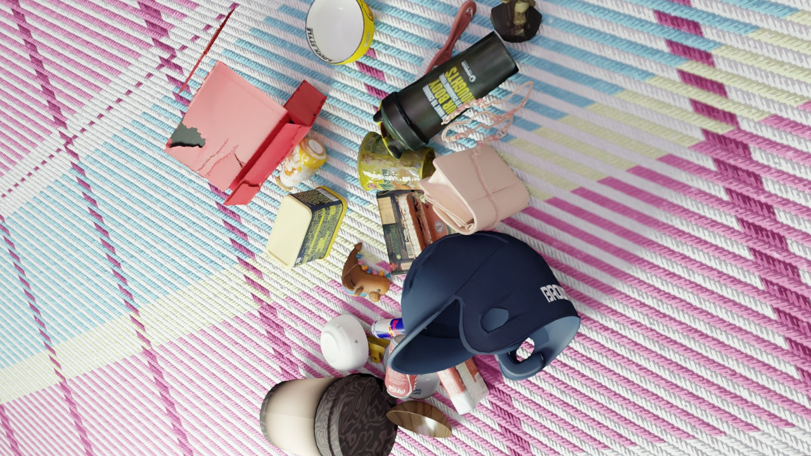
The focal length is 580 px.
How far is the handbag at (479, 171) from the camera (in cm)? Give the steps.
Endpoints: (474, 100), (473, 233)
Real size ≈ 18.3 cm
Size in the image = √((474 - 473)² + (233 - 100)²) = 133 px
Depth = focal length × real size / size in the image = 580 × 18.3 / 133 = 79.8 cm
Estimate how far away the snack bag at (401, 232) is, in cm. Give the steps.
Endpoints: (390, 190), (406, 273)
Real size ≈ 14.7 cm
Size in the image = √((406 - 390)² + (273 - 190)²) = 85 px
Depth = focal length × real size / size in the image = 580 × 14.7 / 85 = 100.3 cm
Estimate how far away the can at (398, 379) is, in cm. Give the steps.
Endpoints: (391, 340), (407, 398)
Real size ≈ 10.2 cm
Size in the image = √((407 - 391)² + (398 - 340)²) = 60 px
Depth = focal length × real size / size in the image = 580 × 10.2 / 60 = 98.6 cm
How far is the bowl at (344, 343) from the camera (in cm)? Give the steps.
Endpoints: (343, 314), (343, 372)
Real size ≈ 10.7 cm
Size in the image = 372 - 314 = 58 px
Depth = focal length × real size / size in the image = 580 × 10.7 / 58 = 107.0 cm
